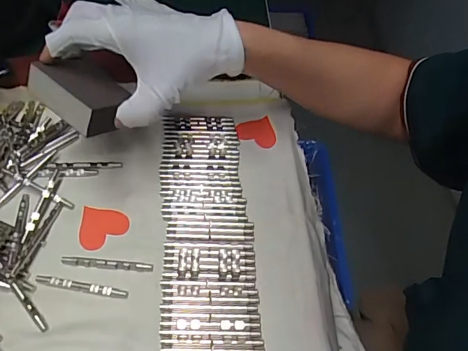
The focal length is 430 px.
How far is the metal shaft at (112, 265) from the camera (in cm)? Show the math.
Endpoints: (60, 260), (153, 268)
True size ≈ 7.0 cm
Size in the image = sqrt((153 - 60)^2 + (268 - 260)^2) = 93 px
Distance from the camera = focal length * true size / size in the image = 430 * 7.0 / 93 = 32.4 cm
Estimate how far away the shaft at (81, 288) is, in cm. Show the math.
Endpoints: (35, 278), (128, 295)
True size ≈ 6.9 cm
Size in the image = sqrt((128 - 35)^2 + (295 - 278)^2) = 95 px
Distance from the camera = focal length * true size / size in the image = 430 * 6.9 / 95 = 31.2 cm
